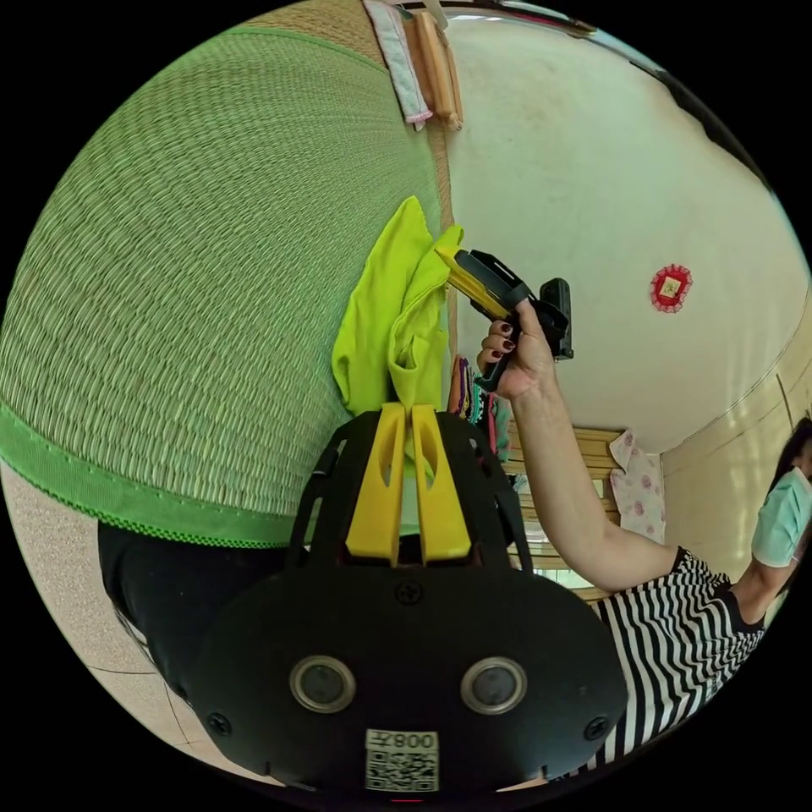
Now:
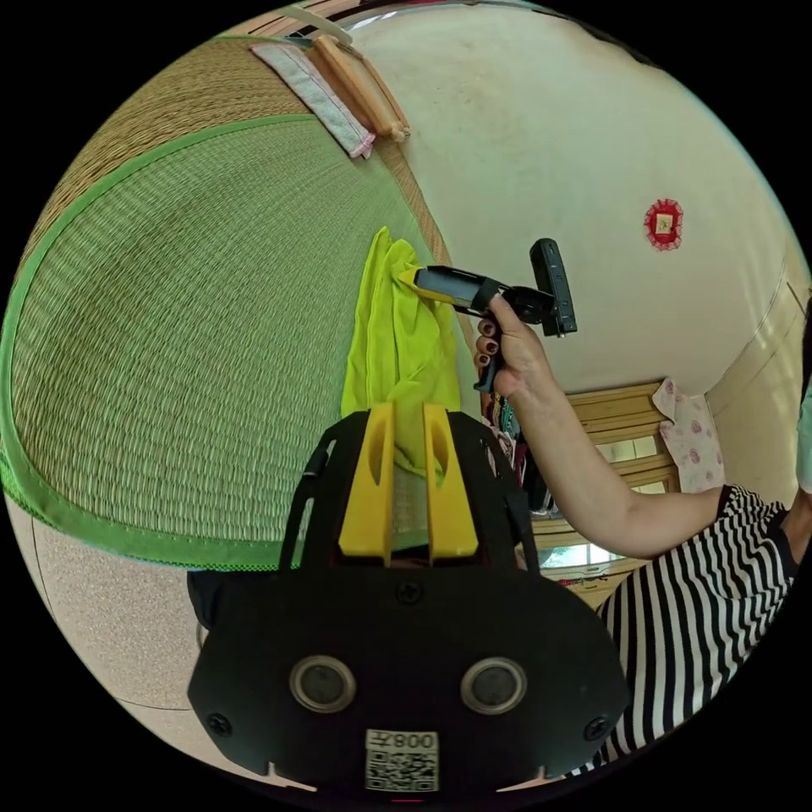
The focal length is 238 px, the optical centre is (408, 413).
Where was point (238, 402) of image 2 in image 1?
[203, 280]
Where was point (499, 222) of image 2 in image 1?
[514, 240]
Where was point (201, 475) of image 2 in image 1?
[113, 363]
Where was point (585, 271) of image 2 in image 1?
[581, 310]
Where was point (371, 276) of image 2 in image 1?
[393, 233]
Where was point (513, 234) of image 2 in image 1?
[523, 256]
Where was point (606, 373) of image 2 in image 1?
[571, 411]
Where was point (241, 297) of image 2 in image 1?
[260, 171]
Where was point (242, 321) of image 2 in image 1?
[250, 195]
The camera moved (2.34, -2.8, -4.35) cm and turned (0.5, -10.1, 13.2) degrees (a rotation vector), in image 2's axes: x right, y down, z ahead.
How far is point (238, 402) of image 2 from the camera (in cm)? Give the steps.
Same point in image 1: (203, 280)
Lens distortion: too large to triangulate
Depth by eye ~ 12.6 cm
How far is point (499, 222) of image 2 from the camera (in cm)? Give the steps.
Same point in image 1: (514, 240)
Lens distortion: too large to triangulate
Depth by eye ~ 77.3 cm
